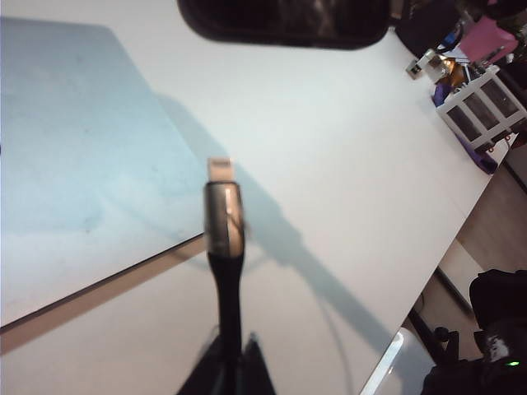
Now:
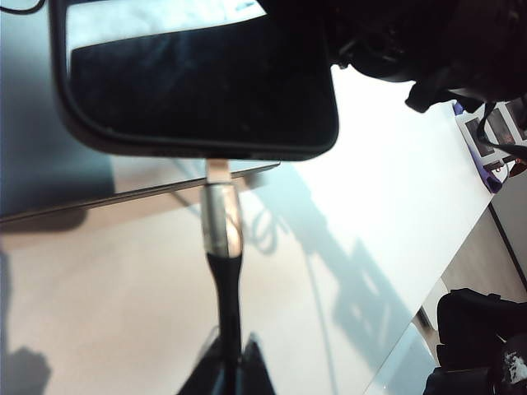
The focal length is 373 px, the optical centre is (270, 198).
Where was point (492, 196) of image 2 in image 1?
[490, 175]
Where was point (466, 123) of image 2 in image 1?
[448, 113]
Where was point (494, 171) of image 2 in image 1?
[488, 152]
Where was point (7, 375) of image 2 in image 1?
out of view
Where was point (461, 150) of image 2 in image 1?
[447, 140]
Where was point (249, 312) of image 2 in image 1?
hidden
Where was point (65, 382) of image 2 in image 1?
out of view
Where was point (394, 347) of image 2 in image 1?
[383, 358]
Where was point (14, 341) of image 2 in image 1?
out of view
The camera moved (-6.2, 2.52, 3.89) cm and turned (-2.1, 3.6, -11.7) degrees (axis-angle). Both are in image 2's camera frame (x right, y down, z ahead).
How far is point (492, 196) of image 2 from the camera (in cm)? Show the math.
Match in image 1: (490, 175)
Lens distortion: small
With the camera's turn undone = (490, 175) rotated by (2.1, -3.6, 11.7) degrees = (461, 204)
Parallax in x = 461 − 492 = -31 px
Pixels from centre = 461 − 270 = 191 px
Depth = (focal length × move right − pixels from centre × move ahead) / parallax = (373 × (-6.2) − 191 × 3.89) / (-31) = (-2312.6 − 742.99) / (-31) = -3055.59 / (-31) = 98.6 cm
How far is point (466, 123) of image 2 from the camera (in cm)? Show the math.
Match in image 1: (448, 113)
Lens distortion: small
With the camera's turn undone = (448, 113) rotated by (2.1, -3.6, 11.7) degrees = (436, 136)
Parallax in x = 436 − 466 = -30 px
Pixels from centre = 436 − 270 = 166 px
Depth = (focal length × move right − pixels from centre × move ahead) / parallax = (373 × (-6.2) − 166 × 3.89) / (-30) = (-2312.6 − 645.74) / (-30) = -2958.34 / (-30) = 98.6 cm
